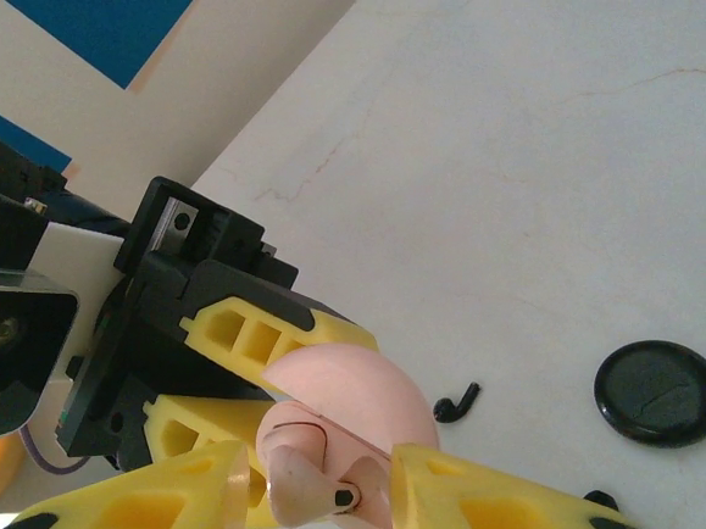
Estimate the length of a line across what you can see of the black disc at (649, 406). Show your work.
Actual size ≈ 4.8 cm
Edges: (649, 340), (649, 445)
Apparent size = 445 − 340 = 105 px
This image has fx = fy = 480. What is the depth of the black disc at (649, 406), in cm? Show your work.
Distance from the camera = focal length × actual size ÷ apparent size = 480 × 4.8 ÷ 105 = 21.9 cm
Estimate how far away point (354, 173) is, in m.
0.447
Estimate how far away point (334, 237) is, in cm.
42.7
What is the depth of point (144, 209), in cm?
15.7
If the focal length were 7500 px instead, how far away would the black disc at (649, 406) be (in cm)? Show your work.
Distance from the camera = focal length × actual size ÷ apparent size = 7500 × 4.8 ÷ 105 = 342.9 cm
